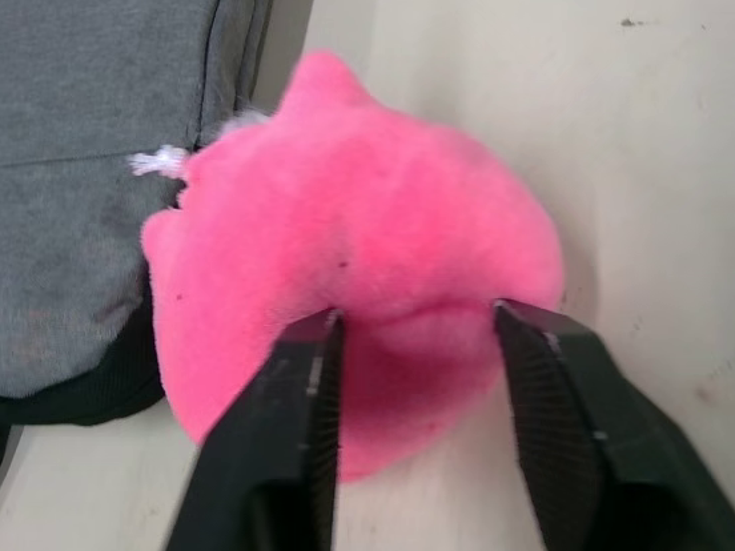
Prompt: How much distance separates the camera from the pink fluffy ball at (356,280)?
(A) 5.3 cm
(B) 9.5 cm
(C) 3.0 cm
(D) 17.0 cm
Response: B

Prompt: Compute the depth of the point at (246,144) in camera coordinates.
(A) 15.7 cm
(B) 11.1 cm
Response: B

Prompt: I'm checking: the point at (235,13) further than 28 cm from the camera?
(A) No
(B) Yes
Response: A

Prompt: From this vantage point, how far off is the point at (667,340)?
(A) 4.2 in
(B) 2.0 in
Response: A

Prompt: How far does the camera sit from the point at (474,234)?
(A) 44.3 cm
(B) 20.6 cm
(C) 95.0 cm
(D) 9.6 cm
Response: D

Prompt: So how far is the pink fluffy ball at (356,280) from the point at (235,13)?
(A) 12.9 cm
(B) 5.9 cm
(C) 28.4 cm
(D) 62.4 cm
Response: A

